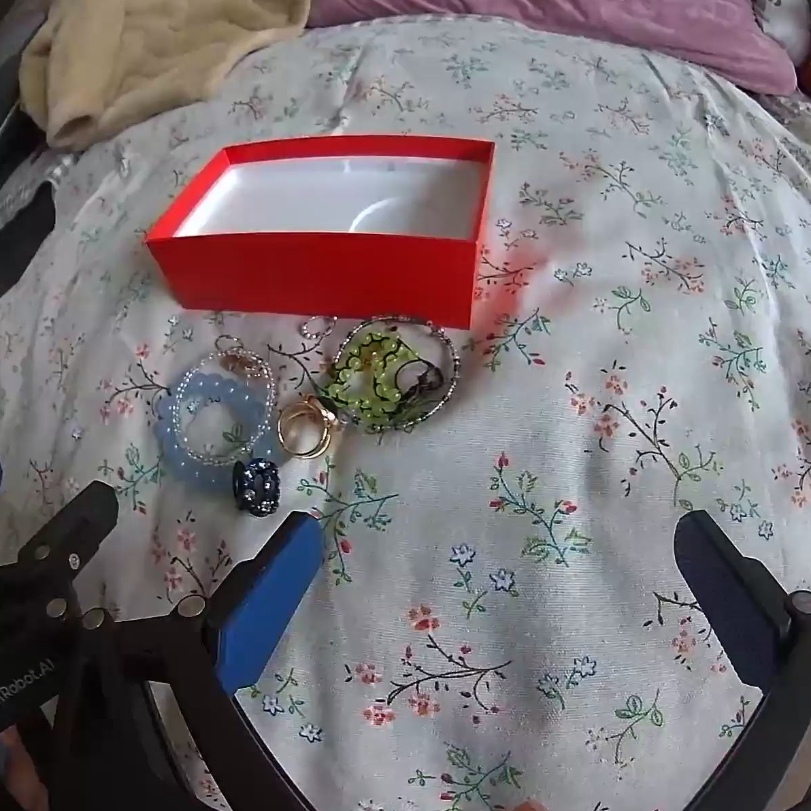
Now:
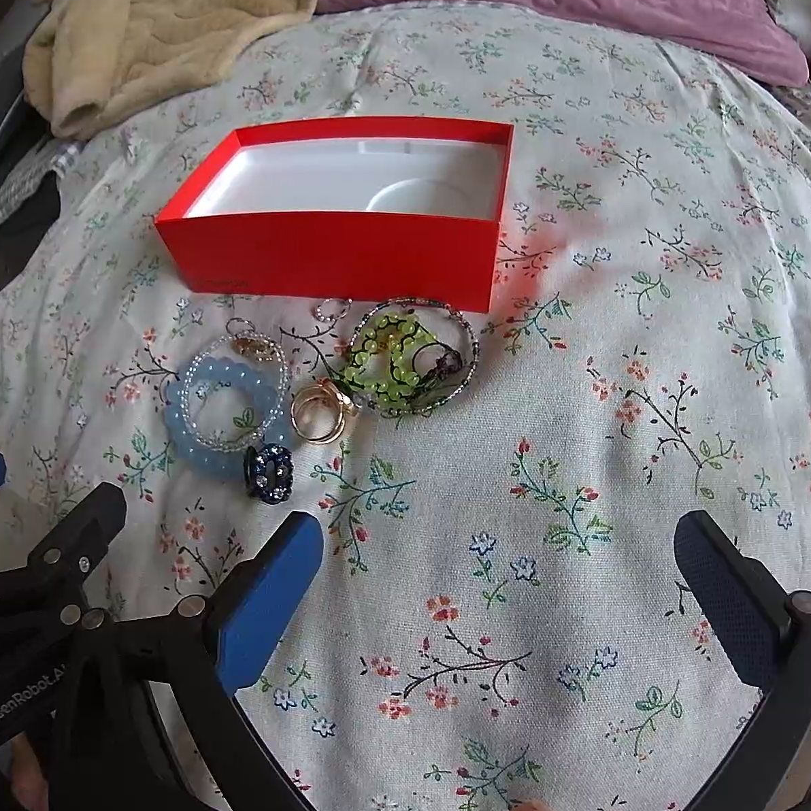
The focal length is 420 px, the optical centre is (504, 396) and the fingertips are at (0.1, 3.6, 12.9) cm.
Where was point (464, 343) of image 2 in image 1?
[446, 359]
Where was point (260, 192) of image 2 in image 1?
[248, 211]
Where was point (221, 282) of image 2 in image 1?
[210, 299]
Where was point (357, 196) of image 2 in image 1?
[341, 216]
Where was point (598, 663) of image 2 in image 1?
[577, 671]
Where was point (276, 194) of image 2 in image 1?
[263, 214]
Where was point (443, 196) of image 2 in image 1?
[425, 215]
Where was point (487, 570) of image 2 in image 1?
[467, 581]
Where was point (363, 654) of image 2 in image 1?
[348, 662]
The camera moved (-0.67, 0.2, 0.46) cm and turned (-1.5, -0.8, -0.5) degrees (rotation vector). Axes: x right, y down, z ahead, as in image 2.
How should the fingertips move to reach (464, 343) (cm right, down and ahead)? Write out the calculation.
Match in image 1: (446, 359)
Lens distortion: small
Without the rotation = (446, 359) rotated by (1.5, 0.8, 0.5) degrees = (452, 347)
Shift in x = 452 - 464 = -12 px
Pixels from centre = 452 - 504 = -52 px
Depth = (focal length · move right - pixels from centre · move ahead) / shift = (420 · (-0.67) - (-52) · 0.46) / (-12) = (-281.4 - (-23.92)) / (-12) = -257.48 / (-12) = 21.5 cm
Right of the camera = (x - centre x) · depth / focal length = (464 - 504) · 21.5 / 420 = -2.0 cm
Down from the camera = (y - centre y) · depth / focal length = (343 - 396) · 21.5 / 420 = -2.7 cm
Offset = (right, down, depth) - fingertips = (-2.0, -2.7, 21.5) - (0.1, 3.6, 12.9) = (-2.1, -6.3, 8.6) cm
Between the fingers? no
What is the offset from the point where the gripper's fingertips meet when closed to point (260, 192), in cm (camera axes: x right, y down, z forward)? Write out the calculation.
Match in image 1: (248, 211)
Lens distortion: too large to triangulate
Depth ≈ 19.3 cm
Right of the camera ≈ -14.2 cm
Down from the camera ≈ -11.9 cm
Offset = (right, down, depth) - fingertips = (-14.2, -11.9, 19.3) - (0.1, 3.6, 12.9) = (-14.3, -15.5, 6.4) cm
Between the fingers? no
